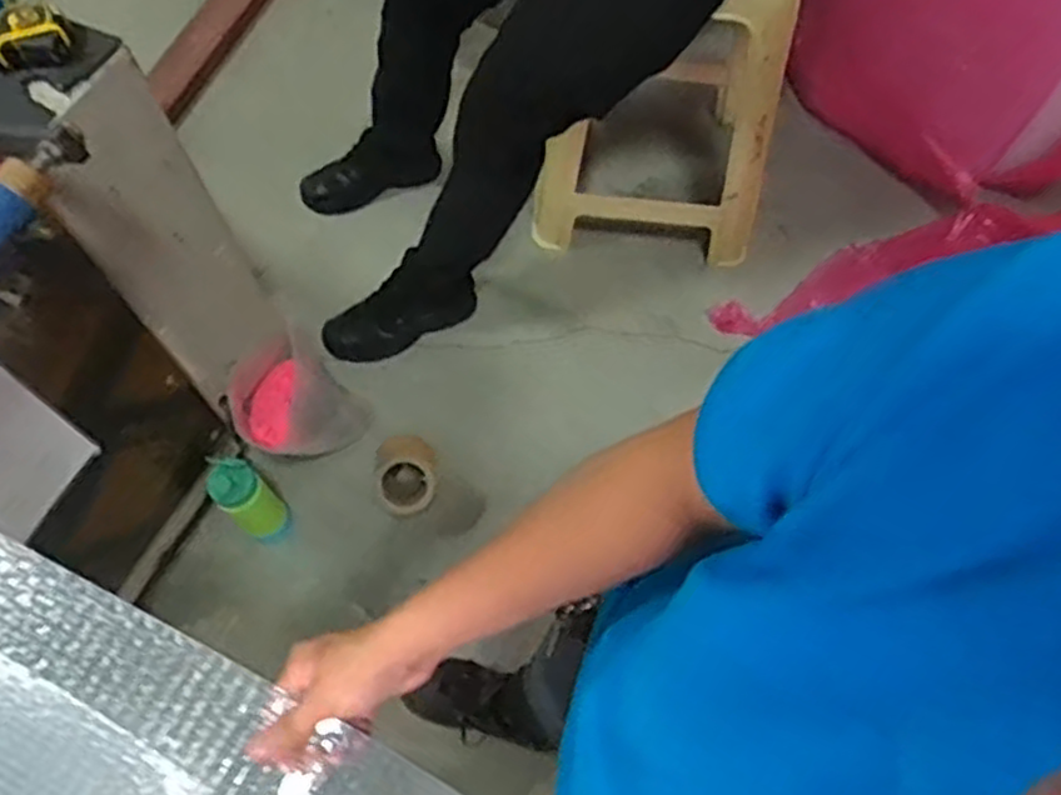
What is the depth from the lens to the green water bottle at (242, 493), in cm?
132.8
